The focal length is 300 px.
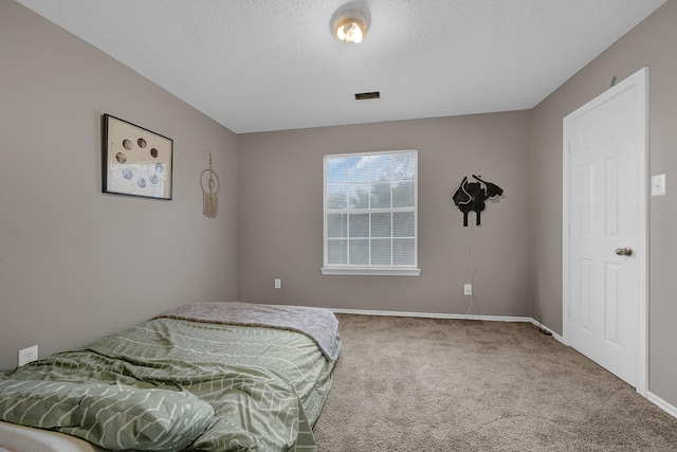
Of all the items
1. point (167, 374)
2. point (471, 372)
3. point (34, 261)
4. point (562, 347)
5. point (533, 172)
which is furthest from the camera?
point (533, 172)

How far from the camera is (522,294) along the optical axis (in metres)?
3.46

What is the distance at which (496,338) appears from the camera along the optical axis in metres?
2.92

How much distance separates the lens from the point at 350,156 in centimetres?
387

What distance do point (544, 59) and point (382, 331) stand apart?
2834mm

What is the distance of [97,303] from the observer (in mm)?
2225

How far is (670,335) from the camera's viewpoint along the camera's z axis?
174cm

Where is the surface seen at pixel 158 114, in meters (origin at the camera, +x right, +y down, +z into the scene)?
(-1.69, -1.04, 2.79)

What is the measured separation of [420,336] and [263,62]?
2897 mm

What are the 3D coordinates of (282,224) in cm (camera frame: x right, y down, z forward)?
(-75, -1, 403)

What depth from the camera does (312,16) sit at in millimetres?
1896

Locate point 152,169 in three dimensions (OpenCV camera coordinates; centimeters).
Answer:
(-169, -51, 270)

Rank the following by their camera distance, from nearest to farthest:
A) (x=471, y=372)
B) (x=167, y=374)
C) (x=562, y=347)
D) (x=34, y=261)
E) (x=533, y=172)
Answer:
(x=167, y=374) → (x=34, y=261) → (x=471, y=372) → (x=562, y=347) → (x=533, y=172)

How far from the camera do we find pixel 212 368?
4.93ft

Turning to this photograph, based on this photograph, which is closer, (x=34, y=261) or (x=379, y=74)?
(x=34, y=261)

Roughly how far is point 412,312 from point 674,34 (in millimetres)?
3114

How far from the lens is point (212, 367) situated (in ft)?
4.98

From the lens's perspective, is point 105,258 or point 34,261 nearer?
point 34,261

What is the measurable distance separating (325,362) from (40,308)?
6.08 feet

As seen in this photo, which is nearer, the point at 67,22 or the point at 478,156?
the point at 67,22

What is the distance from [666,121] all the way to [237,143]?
4.19 meters

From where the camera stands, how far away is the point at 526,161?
11.3 feet

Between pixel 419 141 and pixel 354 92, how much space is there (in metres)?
1.13
